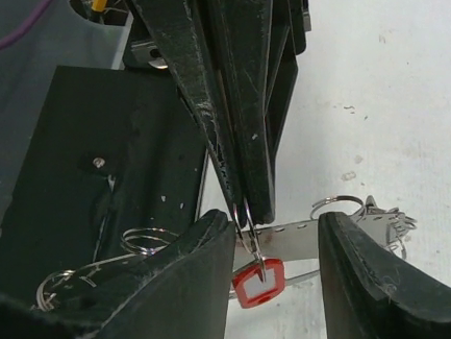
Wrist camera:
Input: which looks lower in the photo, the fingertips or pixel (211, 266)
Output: pixel (211, 266)
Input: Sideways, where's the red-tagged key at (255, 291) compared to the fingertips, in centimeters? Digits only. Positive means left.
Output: 0.8
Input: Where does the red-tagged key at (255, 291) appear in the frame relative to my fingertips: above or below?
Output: below
